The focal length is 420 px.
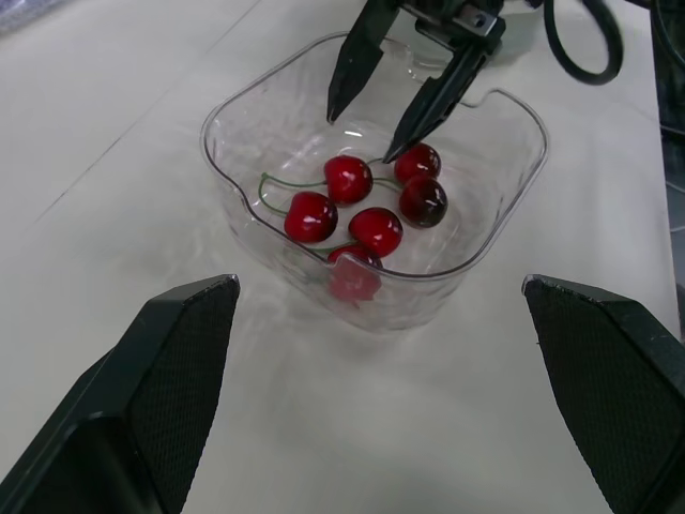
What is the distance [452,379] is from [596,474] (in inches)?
5.75

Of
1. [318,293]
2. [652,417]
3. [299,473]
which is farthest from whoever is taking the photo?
[318,293]

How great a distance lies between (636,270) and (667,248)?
1.45 inches

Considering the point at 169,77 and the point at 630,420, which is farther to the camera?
the point at 169,77

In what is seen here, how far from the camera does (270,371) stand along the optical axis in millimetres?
213

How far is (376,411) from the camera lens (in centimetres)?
20.4

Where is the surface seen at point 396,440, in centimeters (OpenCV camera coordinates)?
(2.5, 8.5, 19.6)

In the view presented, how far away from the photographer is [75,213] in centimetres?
25.8

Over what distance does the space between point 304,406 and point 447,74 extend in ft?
0.57

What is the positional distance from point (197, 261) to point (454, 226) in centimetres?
16.0

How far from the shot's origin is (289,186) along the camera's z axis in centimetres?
28.3

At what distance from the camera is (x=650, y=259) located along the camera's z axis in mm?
280

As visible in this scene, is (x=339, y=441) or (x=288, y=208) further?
(x=288, y=208)

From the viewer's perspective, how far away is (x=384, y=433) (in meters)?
0.20

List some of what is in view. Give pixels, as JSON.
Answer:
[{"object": "clear plastic bowl", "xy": [420, 296]}]

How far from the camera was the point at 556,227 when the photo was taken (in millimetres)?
284

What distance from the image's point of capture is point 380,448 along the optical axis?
194mm

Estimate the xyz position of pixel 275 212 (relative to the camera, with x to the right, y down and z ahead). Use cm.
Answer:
(-4.4, -2.9, 27.1)
